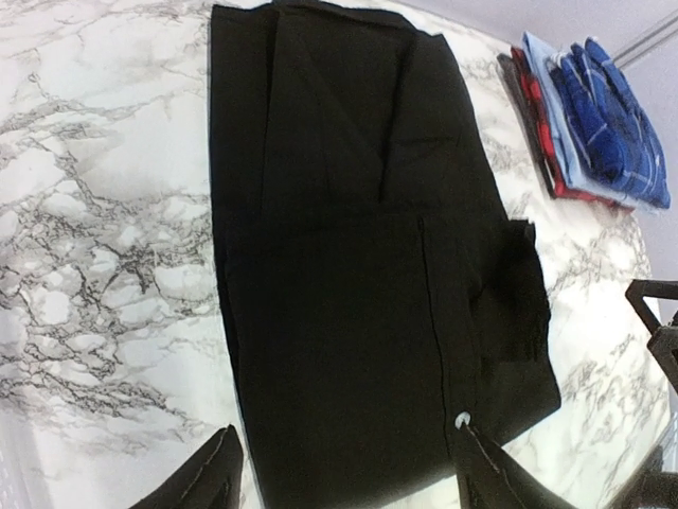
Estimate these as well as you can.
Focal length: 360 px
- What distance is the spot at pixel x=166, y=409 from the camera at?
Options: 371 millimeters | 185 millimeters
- 185 millimeters
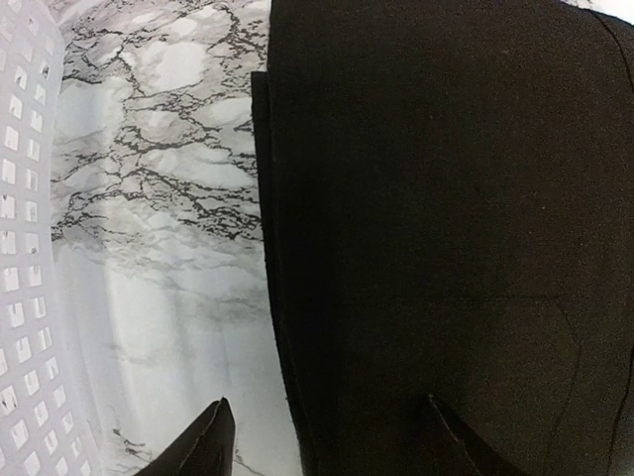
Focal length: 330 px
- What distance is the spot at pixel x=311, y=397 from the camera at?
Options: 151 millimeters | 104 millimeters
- 104 millimeters
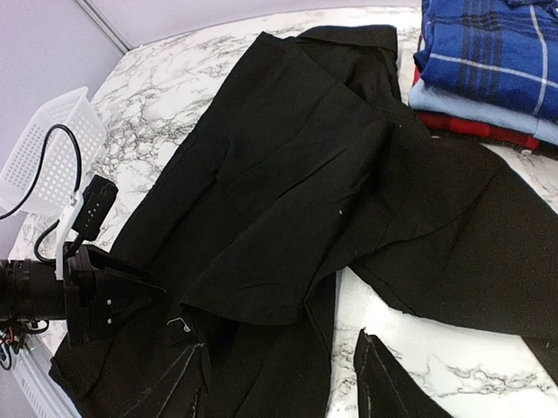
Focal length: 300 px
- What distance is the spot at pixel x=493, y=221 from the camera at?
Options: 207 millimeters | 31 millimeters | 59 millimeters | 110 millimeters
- 207 millimeters
